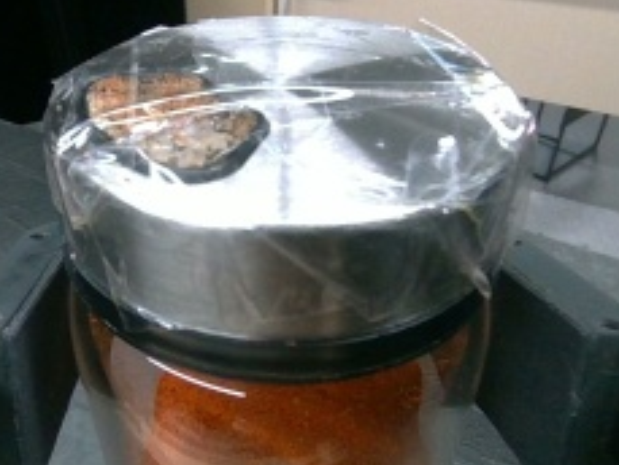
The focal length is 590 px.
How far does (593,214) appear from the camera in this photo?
175.3 centimetres

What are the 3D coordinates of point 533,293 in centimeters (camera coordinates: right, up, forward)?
(2.9, -0.8, 8.4)

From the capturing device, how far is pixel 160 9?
113.2 centimetres

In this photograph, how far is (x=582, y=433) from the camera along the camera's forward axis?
80 mm

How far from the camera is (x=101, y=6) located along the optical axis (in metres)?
1.06

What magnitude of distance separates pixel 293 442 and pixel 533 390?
35 mm

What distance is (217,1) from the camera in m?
1.74

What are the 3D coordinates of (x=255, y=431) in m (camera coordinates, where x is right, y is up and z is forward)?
(-0.007, -0.024, 0.071)

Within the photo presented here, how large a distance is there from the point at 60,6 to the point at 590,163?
1.63 m

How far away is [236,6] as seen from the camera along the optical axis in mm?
1725

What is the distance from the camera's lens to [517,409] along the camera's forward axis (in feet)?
0.29

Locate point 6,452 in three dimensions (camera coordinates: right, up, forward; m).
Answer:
(-0.038, -0.028, 0.070)

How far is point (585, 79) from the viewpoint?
1.52 metres

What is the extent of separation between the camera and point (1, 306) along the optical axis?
70mm

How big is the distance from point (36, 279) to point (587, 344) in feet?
0.23
